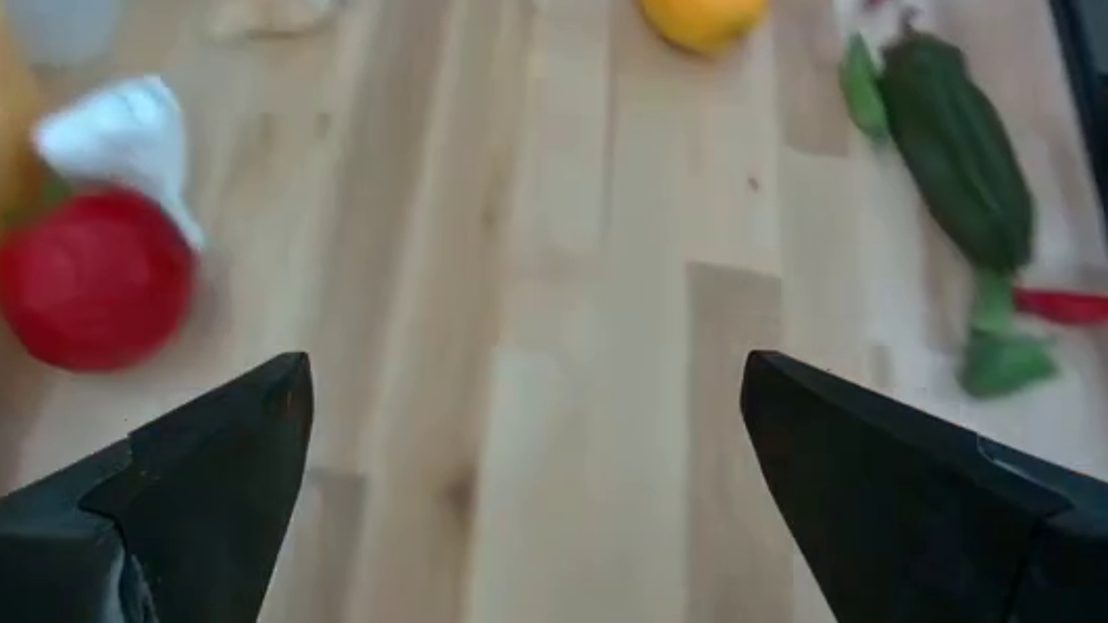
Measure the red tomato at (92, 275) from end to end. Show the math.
True span ≈ 5.8 cm
Endpoints: (56, 211), (141, 359)
Span in pixels = √((141 - 56)² + (359 - 211)²) = 171 px
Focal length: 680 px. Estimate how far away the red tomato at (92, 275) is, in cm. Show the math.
Depth = focal length · true span / span in pixels = 680 · 5.8 / 171 = 23.1 cm
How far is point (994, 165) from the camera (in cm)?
32.8
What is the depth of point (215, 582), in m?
0.076
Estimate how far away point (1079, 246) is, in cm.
35.1
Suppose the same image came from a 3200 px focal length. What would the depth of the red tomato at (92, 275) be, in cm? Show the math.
Depth = focal length · true span / span in pixels = 3200 · 5.8 / 171 = 108.5 cm
